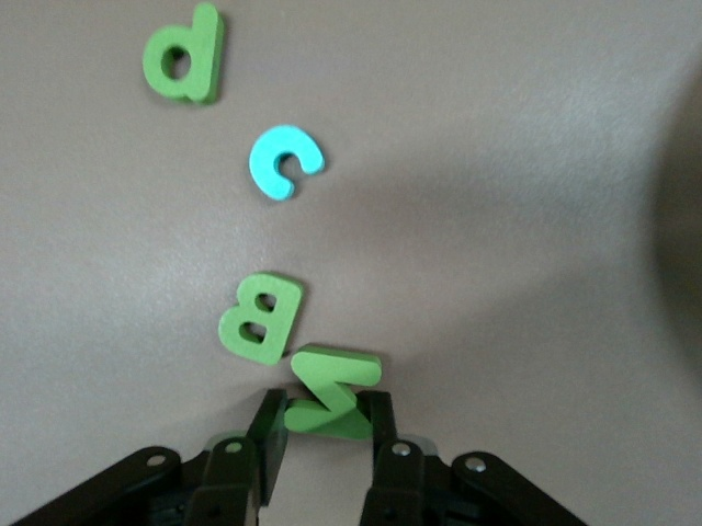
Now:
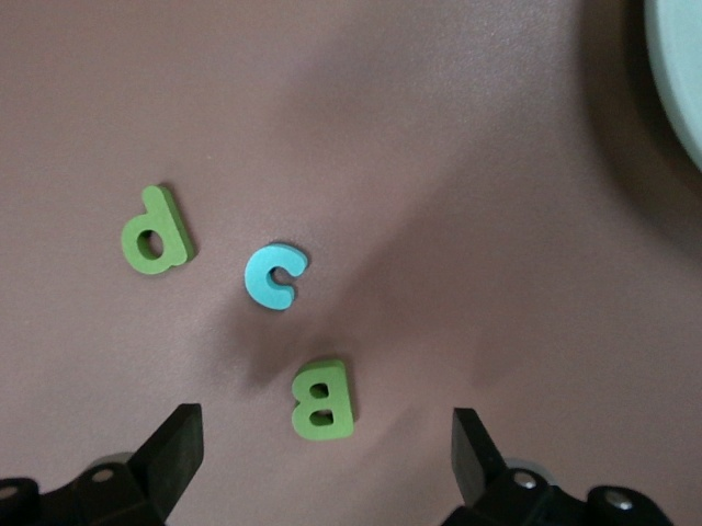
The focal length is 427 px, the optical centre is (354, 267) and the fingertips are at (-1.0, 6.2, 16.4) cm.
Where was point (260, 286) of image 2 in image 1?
[264, 164]
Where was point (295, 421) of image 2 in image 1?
[223, 322]
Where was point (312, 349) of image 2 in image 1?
[282, 256]
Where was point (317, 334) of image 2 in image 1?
[295, 244]
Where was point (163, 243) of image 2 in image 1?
[190, 70]
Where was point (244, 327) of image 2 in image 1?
[225, 200]
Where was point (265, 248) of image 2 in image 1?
[289, 128]
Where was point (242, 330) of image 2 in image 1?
[221, 203]
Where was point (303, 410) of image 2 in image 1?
[237, 314]
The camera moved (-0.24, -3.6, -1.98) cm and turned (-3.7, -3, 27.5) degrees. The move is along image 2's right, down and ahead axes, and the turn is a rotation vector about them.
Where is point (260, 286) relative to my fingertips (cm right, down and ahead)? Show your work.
Same point in image 1: (264, 164)
Lens distortion: small
Without the rotation = (264, 164) rotated by (3.7, 3, -27.5) degrees = (241, 185)
Disparity in y = 185 − 286 = -101 px
Pixels from centre = 185 − 267 = -82 px
Depth = (focal length × move down − pixels from centre × move ahead) ÷ disparity = (427 × (-3.6) − (-82) × (-1.98)) ÷ (-101) = (-1537.2 − 162.36) ÷ (-101) = -1699.56 ÷ (-101) = 16.8 cm
Right of the camera = (x − centre x) × depth ÷ focal length = (260 − 354) × 16.8 ÷ 427 = -3.7 cm
Down from the camera = (y − centre y) × depth ÷ focal length = (286 − 267) × 16.8 ÷ 427 = 0.7 cm
Offset = (right, down, depth) − fingertips = (-3.7, 0.7, 16.8) − (-1.0, 6.2, 16.4) = (-2.7, -5.5, 0.4) cm
Between the fingers? no
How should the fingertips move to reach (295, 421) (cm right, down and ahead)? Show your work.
Same point in image 1: (223, 322)
Lens distortion: small
Without the rotation = (223, 322) rotated by (3.7, 3, -27.5) degrees = (280, 342)
Disparity in y = 342 − 421 = -79 px
Pixels from centre = 342 − 267 = 75 px
Depth = (focal length × move down − pixels from centre × move ahead) ÷ disparity = (427 × (-3.6) − 75 × (-1.98)) ÷ (-79) = (-1537.2 − (-148.5)) ÷ (-79) = -1388.7 ÷ (-79) = 17.6 cm
Right of the camera = (x − centre x) × depth ÷ focal length = (295 − 354) × 17.6 ÷ 427 = -2.4 cm
Down from the camera = (y − centre y) × depth ÷ focal length = (421 − 267) × 17.6 ÷ 427 = 6.3 cm
Offset = (right, down, depth) − fingertips = (-2.4, 6.3, 17.6) − (-1.0, 6.2, 16.4) = (-1.4, 0.1, 1.2) cm
Between the fingers? maybe
